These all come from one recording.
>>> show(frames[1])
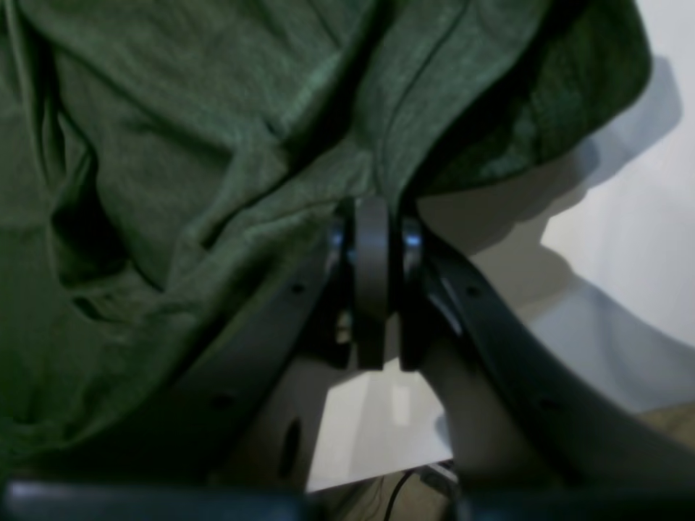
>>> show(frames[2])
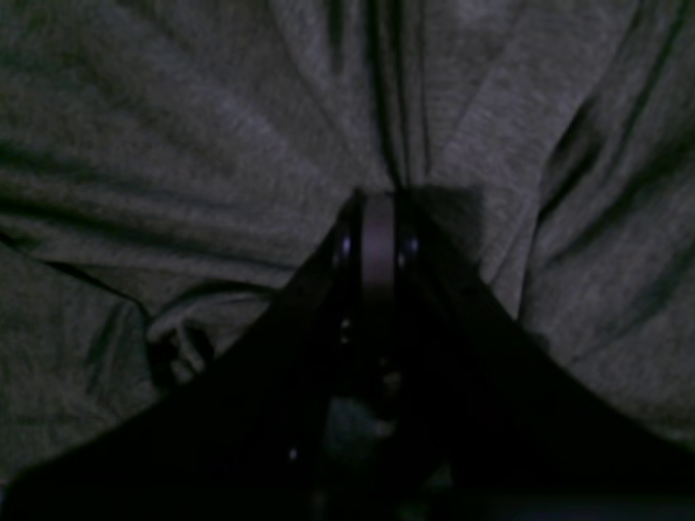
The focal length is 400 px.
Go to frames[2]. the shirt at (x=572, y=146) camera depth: 96 mm.
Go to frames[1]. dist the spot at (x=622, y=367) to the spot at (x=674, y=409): 20 mm.
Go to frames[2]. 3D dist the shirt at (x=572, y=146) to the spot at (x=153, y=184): 123 mm.
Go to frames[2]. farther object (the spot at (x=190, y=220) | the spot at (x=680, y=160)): The spot at (x=190, y=220).
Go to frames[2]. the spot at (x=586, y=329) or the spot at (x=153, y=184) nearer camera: The spot at (x=586, y=329).
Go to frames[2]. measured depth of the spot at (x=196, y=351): 139 mm.
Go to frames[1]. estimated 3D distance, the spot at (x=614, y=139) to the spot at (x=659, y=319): 60 mm.
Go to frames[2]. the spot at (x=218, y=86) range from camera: 118 mm.
